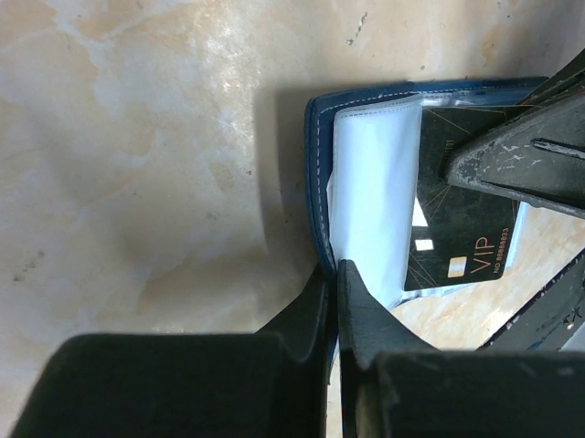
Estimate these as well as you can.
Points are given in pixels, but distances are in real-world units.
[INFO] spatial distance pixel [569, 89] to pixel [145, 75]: 6 inches
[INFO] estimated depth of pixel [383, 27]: 5 inches
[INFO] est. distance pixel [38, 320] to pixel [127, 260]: 1 inch
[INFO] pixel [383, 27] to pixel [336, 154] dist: 2 inches
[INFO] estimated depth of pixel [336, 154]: 5 inches
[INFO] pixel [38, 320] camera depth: 4 inches
